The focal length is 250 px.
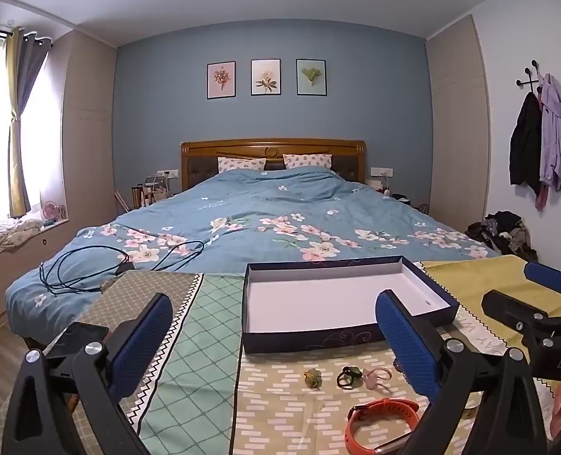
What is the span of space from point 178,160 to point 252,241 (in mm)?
2112

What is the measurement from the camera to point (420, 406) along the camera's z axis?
174 millimetres

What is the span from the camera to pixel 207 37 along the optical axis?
206.8cm

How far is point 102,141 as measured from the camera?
218.5 centimetres

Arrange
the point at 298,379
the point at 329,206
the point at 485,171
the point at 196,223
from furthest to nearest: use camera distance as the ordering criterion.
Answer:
1. the point at 485,171
2. the point at 329,206
3. the point at 196,223
4. the point at 298,379

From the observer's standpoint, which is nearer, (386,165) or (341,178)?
(341,178)

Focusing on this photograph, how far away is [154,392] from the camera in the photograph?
0.633ft

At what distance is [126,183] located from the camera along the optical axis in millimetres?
2515

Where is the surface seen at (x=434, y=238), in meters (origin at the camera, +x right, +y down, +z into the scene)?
(0.635, 0.047, 0.908)

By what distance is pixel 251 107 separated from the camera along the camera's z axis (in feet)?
7.575

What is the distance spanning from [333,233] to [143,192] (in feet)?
6.888

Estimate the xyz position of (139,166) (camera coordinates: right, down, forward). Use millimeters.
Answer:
(-1570, -676, 2464)

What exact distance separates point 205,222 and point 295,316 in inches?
31.92

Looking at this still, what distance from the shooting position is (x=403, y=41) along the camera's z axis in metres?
2.043

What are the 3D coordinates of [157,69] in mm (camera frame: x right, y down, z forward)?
(-1353, -1745, 2151)

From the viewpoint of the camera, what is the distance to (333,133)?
2380 mm

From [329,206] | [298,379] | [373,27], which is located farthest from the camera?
[373,27]

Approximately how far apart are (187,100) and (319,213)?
1973 mm

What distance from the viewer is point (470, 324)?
0.280 metres

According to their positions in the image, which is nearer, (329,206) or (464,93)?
(329,206)

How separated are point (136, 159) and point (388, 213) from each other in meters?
2.569

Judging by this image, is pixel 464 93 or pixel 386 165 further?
pixel 386 165

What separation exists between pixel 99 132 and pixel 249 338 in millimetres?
2918
